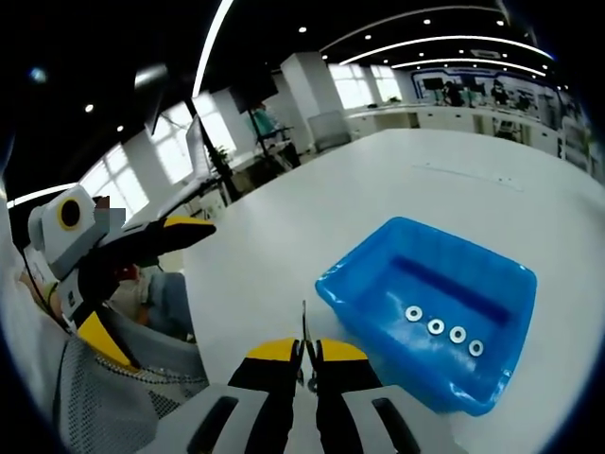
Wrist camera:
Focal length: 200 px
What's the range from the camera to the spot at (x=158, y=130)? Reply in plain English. The spot at (x=158, y=130) lies at roughly 2.706m from the camera.
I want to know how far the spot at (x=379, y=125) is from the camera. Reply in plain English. The depth of the spot at (x=379, y=125) is 2.542m.
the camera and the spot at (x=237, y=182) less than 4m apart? Yes
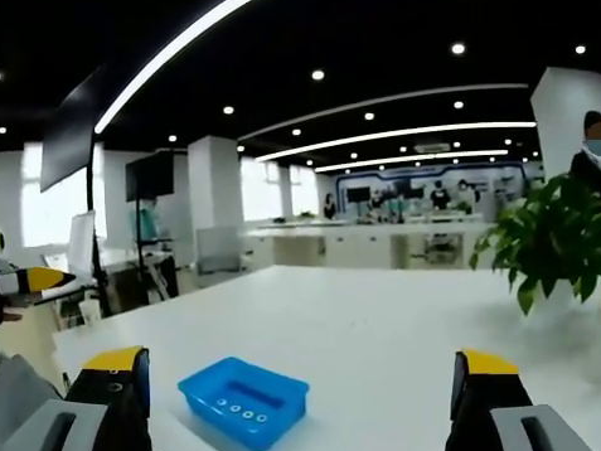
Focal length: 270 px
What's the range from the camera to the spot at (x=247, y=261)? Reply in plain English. The spot at (x=247, y=261) lies at roughly 2.940m from the camera.
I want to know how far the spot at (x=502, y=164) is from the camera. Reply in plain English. The depth of the spot at (x=502, y=164) is 4.058m.
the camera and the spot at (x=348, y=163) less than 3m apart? No
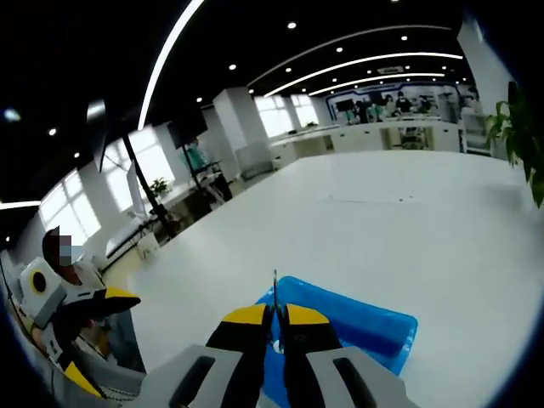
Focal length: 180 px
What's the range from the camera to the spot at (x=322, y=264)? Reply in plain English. The spot at (x=322, y=264) lies at roughly 0.282m from the camera.
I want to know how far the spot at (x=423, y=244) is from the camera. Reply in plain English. The depth of the spot at (x=423, y=244) is 0.222m.
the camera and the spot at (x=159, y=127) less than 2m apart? No
